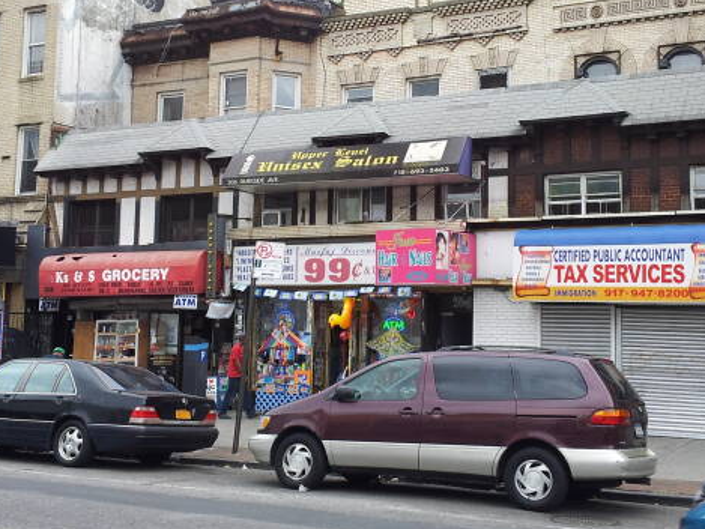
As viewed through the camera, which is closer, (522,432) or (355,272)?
(522,432)

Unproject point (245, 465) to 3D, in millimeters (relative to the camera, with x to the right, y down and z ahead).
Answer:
(-1565, 2943, 14865)

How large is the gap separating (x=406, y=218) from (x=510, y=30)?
498 centimetres

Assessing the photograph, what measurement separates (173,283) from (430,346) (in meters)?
5.77

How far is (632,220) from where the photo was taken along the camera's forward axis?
57.5 ft

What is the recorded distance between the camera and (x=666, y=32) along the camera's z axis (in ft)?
65.8

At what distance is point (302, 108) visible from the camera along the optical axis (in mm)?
22544

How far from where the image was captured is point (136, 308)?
23.5m

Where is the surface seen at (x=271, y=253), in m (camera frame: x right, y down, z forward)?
(-1.44, -0.21, 17.77)

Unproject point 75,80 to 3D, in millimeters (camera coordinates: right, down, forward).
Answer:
(-7268, -4846, 26193)

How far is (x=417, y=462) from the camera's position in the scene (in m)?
11.8

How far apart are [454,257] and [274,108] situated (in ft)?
23.7

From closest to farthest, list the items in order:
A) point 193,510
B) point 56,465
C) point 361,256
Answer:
point 193,510 < point 56,465 < point 361,256

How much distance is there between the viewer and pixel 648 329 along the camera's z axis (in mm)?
17552

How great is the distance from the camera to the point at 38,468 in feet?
46.8

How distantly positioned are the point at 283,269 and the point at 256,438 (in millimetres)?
7935

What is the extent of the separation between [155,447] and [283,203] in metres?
8.95

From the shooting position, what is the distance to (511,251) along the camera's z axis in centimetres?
1855

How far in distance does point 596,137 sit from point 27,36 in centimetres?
1638

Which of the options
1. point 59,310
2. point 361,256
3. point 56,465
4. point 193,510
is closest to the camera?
point 193,510

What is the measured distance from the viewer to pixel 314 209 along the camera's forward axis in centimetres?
2156

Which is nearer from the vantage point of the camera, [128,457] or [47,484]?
[47,484]
